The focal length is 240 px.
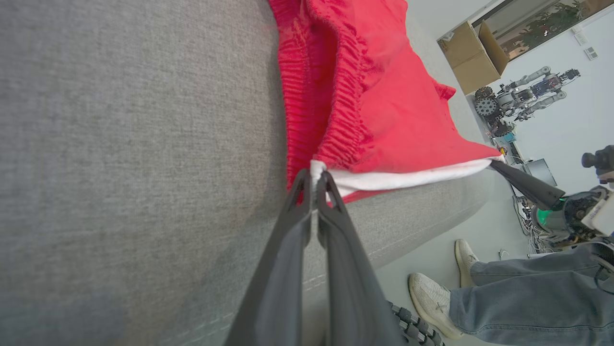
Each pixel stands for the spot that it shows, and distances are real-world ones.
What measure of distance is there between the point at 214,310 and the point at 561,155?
3.507m

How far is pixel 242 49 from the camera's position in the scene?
4.70 inches

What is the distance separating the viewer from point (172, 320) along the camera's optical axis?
8.4cm

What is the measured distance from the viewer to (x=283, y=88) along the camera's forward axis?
0.434 ft

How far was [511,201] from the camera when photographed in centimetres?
211.6

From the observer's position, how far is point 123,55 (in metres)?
0.084

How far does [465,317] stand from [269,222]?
784mm

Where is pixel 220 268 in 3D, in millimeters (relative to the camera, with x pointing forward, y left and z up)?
(95, 35, -42)

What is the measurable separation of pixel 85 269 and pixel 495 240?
72.61 inches

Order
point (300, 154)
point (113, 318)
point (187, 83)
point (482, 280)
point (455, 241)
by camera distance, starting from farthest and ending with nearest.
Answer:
point (455, 241) > point (482, 280) > point (300, 154) > point (187, 83) > point (113, 318)

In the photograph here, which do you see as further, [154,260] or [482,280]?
[482,280]

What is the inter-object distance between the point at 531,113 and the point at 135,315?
338.2cm

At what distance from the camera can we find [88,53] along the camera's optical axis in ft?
0.253

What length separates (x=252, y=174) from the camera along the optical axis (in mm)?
111

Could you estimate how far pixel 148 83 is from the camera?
8.8 cm

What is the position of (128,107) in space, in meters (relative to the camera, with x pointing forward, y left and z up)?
(0.084, 0.065, 0.021)

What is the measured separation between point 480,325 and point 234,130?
80.9 cm

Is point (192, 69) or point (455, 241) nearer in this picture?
point (192, 69)

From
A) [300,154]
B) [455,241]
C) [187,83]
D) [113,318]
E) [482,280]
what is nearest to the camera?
[113,318]

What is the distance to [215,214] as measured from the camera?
0.316ft

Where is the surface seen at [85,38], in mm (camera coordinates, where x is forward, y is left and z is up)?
(77, 77, 45)

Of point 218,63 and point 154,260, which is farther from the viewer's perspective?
point 218,63
